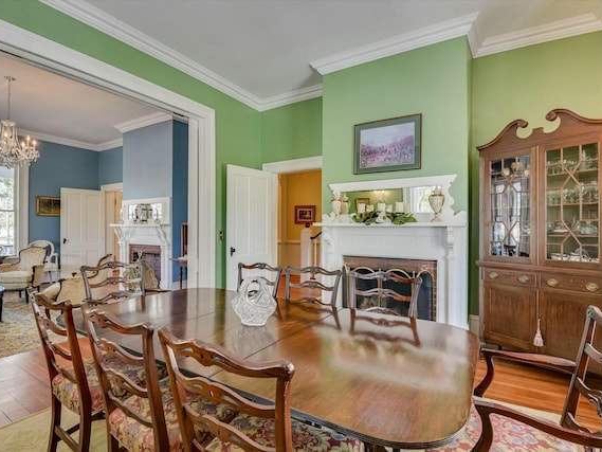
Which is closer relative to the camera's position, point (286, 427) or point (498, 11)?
point (286, 427)

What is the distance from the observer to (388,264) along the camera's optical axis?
11.0 feet

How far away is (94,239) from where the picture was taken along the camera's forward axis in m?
7.41

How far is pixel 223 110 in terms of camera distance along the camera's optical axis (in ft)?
13.6

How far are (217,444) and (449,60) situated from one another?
137 inches

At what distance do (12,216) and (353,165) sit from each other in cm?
686

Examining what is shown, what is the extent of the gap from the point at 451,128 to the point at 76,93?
4.99 m

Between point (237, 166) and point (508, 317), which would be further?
point (237, 166)

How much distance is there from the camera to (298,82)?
4157mm

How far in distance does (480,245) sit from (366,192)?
1.20m

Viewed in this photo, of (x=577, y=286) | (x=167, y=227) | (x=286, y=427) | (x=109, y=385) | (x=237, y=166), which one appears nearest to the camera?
(x=286, y=427)

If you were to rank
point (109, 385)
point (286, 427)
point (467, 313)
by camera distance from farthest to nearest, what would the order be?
point (467, 313), point (109, 385), point (286, 427)

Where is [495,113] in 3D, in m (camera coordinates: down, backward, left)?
(-1.14, -3.37, -1.97)

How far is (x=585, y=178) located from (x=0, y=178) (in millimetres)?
8826

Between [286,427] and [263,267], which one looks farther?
[263,267]

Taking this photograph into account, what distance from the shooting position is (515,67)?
10.8 ft

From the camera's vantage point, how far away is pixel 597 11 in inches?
112

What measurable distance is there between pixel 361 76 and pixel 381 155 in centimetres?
91

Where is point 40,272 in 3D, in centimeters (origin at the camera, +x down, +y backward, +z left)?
(74, -505, 412)

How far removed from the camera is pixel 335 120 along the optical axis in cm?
373

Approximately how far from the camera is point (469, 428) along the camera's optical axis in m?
1.86

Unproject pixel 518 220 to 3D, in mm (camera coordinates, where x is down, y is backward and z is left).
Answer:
(-46, -2883, -1884)

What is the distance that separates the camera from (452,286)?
3.03 m
